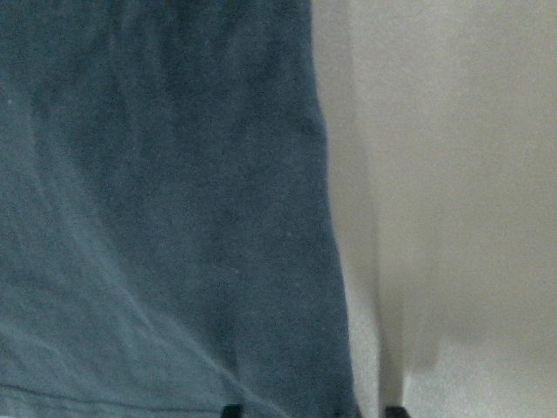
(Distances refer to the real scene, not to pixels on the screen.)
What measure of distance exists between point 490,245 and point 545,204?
0.063ft

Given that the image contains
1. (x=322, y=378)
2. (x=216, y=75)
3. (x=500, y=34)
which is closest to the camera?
(x=500, y=34)

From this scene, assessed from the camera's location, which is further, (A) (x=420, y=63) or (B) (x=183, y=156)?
(B) (x=183, y=156)

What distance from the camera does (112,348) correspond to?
0.177 meters

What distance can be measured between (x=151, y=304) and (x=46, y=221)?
53 millimetres

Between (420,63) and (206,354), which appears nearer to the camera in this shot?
(420,63)

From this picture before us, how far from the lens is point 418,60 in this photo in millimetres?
116

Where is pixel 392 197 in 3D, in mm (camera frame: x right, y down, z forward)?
(36, -3, 129)

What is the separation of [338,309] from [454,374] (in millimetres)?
46

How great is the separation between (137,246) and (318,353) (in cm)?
7.9

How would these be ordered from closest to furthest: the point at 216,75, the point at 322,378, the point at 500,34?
the point at 500,34
the point at 216,75
the point at 322,378

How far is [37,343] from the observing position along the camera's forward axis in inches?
7.19

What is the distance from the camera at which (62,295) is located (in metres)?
0.173

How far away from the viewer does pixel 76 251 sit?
0.162 meters

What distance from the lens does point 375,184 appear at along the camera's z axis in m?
0.129

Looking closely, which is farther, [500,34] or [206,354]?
[206,354]

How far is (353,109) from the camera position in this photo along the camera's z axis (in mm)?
124

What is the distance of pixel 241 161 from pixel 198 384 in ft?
0.325

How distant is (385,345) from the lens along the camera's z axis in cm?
14.4

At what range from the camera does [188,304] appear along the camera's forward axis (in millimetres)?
153

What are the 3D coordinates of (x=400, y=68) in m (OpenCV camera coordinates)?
(0.035, -0.041, 0.117)

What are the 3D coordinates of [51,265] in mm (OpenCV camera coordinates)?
(-95, 24, 168)
